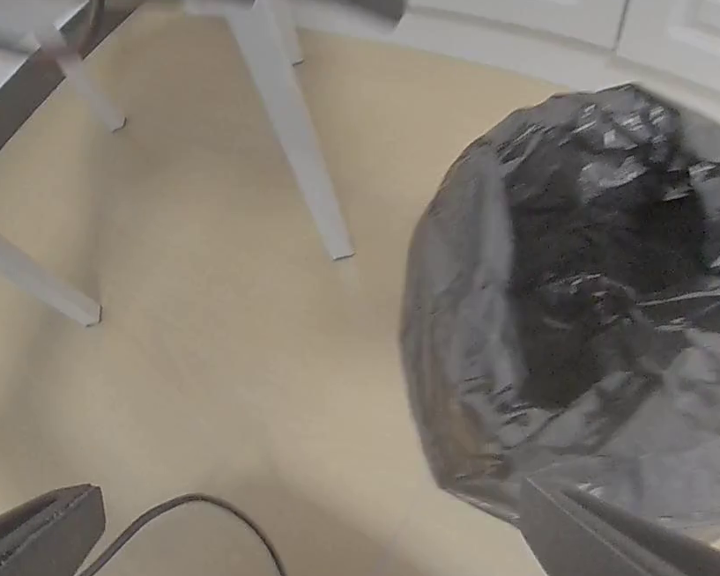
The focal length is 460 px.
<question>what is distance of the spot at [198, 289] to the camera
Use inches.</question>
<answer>20.6 in or so.</answer>
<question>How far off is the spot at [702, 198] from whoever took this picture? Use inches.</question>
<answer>8.7 in.</answer>
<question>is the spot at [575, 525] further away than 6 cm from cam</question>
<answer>yes</answer>
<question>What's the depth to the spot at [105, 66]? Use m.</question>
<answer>Around 0.801 m.</answer>
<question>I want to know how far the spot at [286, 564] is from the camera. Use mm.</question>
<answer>382 mm.</answer>
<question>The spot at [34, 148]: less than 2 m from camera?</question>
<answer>yes</answer>
